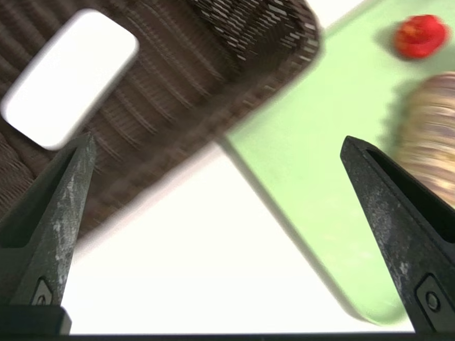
Measured end to end, the white flat box is approximately 13.1 cm.
Measured point to point, the green tray at column 327, row 113 and the red rubber duck at column 419, row 34 are 11.8 cm apart.
A grasp on the white flat box requires a jaw opening of about 7.1 cm.
The ridged purple-and-tan bread roll at column 440, row 129 and the white flat box at column 68, row 78 are 34.8 cm apart.
Relative to the camera, the red rubber duck sits at a depth of 33.2 cm.
Of the green tray and the white flat box, the one nearer the lens is the white flat box.
